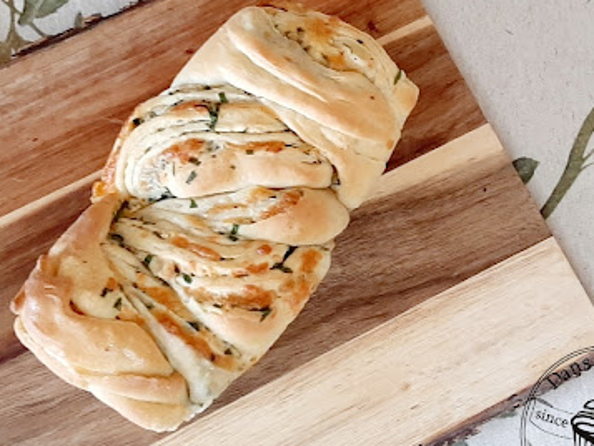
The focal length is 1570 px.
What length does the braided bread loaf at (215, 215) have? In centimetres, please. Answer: 18.7
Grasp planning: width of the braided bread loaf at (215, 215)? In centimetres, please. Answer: 10.1
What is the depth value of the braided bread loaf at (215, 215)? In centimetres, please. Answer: 65.4
